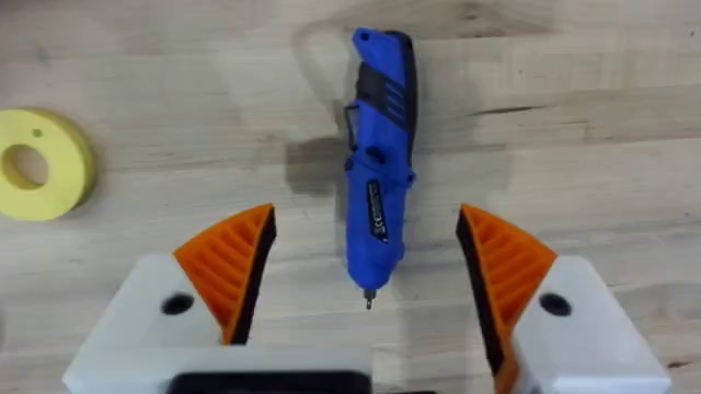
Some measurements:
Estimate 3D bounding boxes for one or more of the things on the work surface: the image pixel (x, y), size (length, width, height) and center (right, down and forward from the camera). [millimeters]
- blue electric screwdriver: [381, 119], [213, 52, 49], [22, -21, 328] mm

